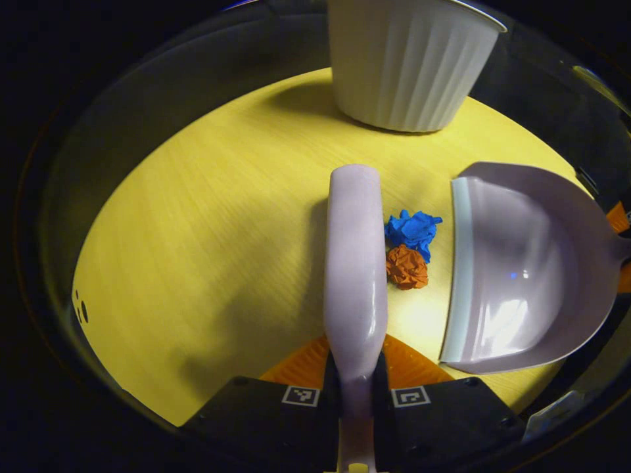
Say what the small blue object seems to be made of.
Crumpled paper
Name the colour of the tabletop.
The tabletop is yellow.
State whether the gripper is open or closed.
The gripper is closed around a pale handle.
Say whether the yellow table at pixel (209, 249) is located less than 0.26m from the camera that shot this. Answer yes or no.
Yes
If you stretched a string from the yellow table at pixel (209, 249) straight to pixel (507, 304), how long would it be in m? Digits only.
0.274
